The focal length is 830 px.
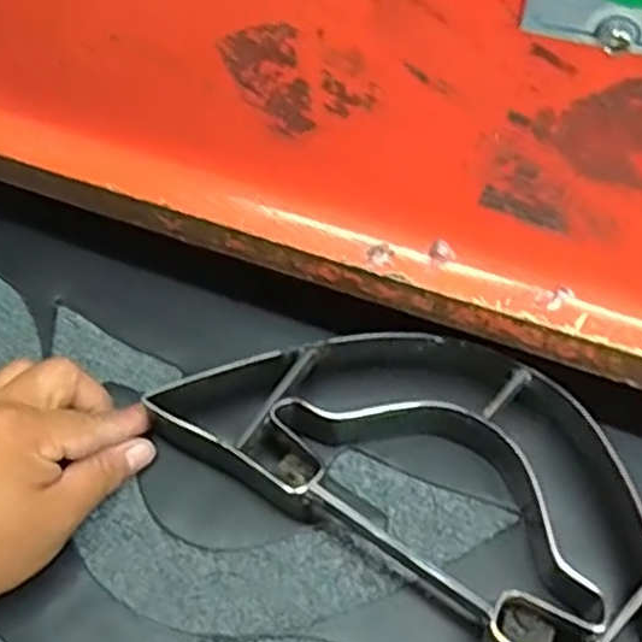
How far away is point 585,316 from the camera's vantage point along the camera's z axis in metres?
0.37

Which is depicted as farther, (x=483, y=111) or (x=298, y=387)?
(x=298, y=387)

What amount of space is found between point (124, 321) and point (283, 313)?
0.326 ft

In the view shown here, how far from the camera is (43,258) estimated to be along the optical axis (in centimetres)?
46.9

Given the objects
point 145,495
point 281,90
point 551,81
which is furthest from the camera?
point 145,495

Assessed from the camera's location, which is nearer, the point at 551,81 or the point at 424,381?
the point at 551,81

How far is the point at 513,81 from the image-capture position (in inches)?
11.95

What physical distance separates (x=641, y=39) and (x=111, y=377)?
295 mm

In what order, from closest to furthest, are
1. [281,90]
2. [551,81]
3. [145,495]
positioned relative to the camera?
[551,81], [281,90], [145,495]

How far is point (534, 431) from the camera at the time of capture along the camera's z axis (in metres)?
0.41

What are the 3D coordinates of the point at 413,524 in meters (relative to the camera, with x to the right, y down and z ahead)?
(0.042, 0.094, 0.389)

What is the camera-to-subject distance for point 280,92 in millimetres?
350

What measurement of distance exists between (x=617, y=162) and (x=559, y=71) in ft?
0.14

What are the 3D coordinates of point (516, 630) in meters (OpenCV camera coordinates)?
(0.079, 0.126, 0.347)

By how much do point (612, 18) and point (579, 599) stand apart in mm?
233

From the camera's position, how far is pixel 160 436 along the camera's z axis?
41.0 centimetres

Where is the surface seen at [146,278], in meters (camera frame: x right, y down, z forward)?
(-0.104, -0.025, 0.486)

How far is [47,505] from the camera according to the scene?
35.1 cm

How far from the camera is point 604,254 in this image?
355mm

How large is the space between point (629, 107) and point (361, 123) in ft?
0.34

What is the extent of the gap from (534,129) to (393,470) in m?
0.17

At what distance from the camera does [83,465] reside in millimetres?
375
